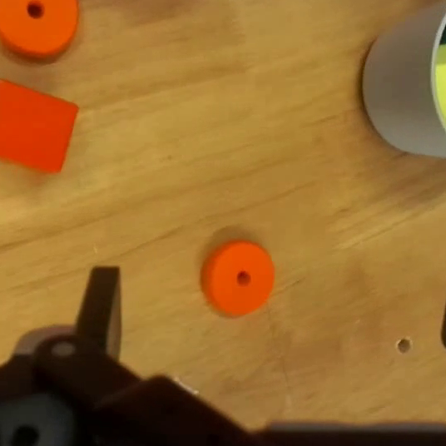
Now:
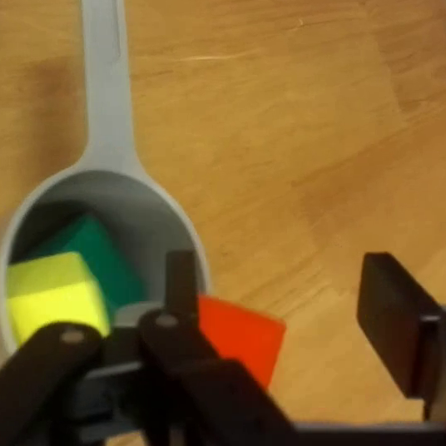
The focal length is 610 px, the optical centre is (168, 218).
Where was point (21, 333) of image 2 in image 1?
[435, 94]
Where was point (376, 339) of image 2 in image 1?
on the gripper
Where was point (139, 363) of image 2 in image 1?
on the gripper
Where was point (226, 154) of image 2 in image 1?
out of view
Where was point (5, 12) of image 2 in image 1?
out of view
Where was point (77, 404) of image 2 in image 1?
on the gripper
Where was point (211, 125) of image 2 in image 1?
out of view
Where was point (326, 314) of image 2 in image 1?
out of view
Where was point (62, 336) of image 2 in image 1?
on the gripper
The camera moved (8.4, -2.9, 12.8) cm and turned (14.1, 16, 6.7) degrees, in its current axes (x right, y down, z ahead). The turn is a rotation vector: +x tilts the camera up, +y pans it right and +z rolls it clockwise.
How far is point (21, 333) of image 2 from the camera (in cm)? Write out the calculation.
Match in image 1: (435, 94)
Lens distortion: small
With the camera's turn undone = (435, 94) rotated by (-14.1, -16, -6.7) degrees = (240, 232)
Parallax in x = 240 - 21 = 219 px
Pixels from centre = 240 - 168 = 72 px
Depth = (focal length × move right - pixels from centre × move ahead) / parallax = (610 × 8.4 - 72 × 12.8) / 219 = (5124 - 921.6) / 219 = 4202.4 / 219 = 19.2 cm
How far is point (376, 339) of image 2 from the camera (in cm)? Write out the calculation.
Match in image 1: it moves with the camera, so can't triangulate
Depth ≈ 15.9 cm
